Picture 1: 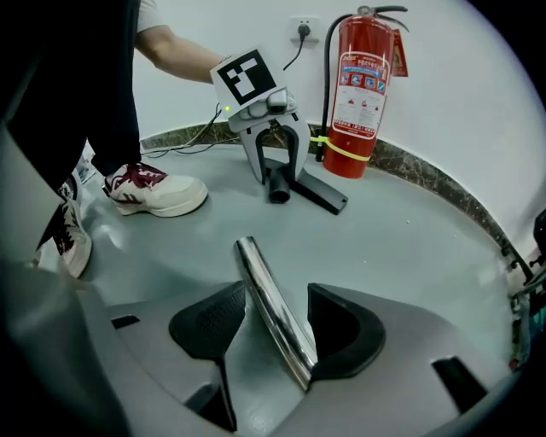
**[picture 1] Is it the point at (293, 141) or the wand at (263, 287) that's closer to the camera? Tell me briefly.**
Looks like the wand at (263, 287).

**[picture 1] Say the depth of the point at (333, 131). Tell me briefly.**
Roughly 28.7 centimetres.

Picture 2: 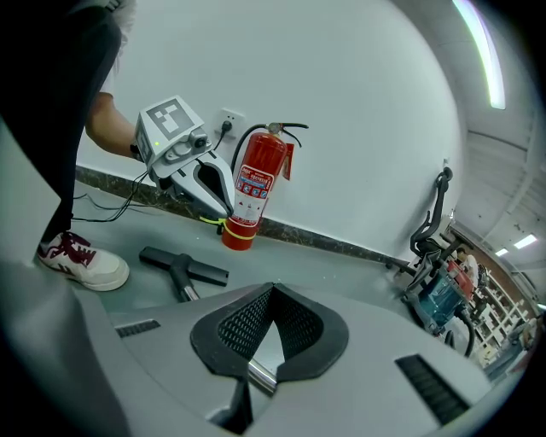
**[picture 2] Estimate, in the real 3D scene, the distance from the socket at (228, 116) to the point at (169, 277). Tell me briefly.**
Looks like 55.0 centimetres.

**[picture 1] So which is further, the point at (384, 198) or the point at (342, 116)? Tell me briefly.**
The point at (384, 198), I'd say.

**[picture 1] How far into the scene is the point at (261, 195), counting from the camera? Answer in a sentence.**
It's about 27.2 centimetres away.

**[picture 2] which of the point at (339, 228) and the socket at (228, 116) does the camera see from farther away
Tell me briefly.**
Looks like the point at (339, 228).

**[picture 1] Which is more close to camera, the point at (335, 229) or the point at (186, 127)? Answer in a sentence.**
The point at (335, 229) is closer to the camera.

